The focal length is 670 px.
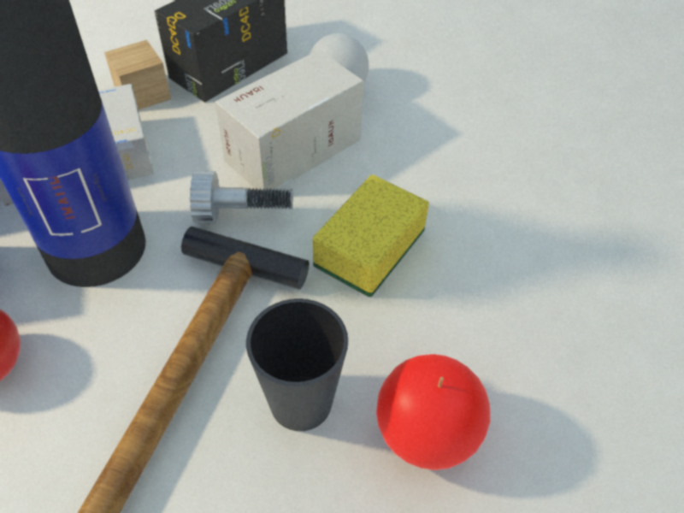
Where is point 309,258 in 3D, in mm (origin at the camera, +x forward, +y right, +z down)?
(606, -30, 2)

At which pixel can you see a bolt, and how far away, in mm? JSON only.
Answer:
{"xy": [230, 197], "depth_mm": 608}

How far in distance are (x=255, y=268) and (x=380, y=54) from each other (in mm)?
359

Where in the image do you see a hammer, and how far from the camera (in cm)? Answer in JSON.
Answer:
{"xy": [188, 356], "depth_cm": 51.3}

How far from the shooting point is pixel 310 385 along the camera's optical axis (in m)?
0.428

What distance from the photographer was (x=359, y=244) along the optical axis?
565mm

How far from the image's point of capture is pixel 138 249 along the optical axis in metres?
0.592

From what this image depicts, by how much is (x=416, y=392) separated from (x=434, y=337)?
0.116m

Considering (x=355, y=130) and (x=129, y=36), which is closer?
(x=355, y=130)

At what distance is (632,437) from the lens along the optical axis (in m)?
0.505

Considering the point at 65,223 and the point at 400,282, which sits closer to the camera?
the point at 65,223

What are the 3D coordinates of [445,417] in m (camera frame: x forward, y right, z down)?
(0.438, 0.067, 0.105)

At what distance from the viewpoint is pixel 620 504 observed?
47.4cm

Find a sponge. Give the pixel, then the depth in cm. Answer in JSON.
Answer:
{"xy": [369, 234], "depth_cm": 57.2}

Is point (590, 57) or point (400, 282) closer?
point (400, 282)

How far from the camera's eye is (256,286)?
1.920ft

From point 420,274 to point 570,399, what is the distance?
16.2 cm

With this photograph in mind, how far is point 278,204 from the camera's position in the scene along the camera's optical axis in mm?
613

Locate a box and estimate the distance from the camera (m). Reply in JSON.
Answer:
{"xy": [291, 120], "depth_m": 0.609}

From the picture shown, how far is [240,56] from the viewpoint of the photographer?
740 mm

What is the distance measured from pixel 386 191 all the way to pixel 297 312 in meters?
0.178
